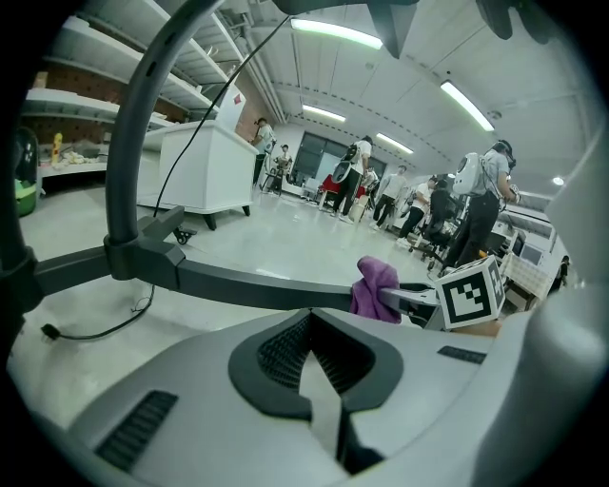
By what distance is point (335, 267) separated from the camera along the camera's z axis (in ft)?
2.070

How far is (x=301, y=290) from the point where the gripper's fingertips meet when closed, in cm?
11.6

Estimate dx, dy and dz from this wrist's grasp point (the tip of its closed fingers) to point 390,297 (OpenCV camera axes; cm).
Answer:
(13.4, 4.2, 10.6)

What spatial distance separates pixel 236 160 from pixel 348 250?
848 mm

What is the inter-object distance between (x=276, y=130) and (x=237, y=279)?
6.422 m

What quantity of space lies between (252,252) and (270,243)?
5.62 inches

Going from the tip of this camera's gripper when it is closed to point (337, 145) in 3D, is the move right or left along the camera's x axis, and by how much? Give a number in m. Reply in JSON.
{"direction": "right", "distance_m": 1.201}

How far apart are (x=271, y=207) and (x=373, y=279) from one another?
1.441 metres

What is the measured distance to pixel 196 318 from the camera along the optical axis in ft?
0.694

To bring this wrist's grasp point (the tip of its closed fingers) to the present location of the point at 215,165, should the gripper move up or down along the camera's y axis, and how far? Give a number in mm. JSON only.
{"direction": "up", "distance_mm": 356}

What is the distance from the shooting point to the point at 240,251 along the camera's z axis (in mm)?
490

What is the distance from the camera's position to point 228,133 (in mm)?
476

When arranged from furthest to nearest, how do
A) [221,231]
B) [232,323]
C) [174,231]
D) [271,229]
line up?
[271,229], [221,231], [174,231], [232,323]

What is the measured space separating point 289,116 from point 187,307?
660.2 cm

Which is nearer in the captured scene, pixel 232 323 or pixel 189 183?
pixel 232 323

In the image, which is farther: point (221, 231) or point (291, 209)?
point (291, 209)

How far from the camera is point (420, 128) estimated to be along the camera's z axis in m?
2.642

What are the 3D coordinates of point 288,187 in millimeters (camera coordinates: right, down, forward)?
(-660, -1925, 4986)

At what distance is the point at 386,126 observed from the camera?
10.803 ft

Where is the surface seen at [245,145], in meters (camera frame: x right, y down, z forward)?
(-0.327, -0.508, 0.642)

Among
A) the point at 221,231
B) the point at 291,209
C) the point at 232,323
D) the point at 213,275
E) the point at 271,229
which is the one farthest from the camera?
the point at 291,209

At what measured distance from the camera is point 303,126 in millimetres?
4747

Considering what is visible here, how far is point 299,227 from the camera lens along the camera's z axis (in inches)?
42.56

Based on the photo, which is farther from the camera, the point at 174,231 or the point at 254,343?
the point at 174,231

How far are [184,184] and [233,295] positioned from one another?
0.565m

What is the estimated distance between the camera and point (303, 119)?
15.201 ft

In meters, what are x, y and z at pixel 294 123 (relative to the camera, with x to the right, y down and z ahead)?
(-0.495, -4.631, 4.697)
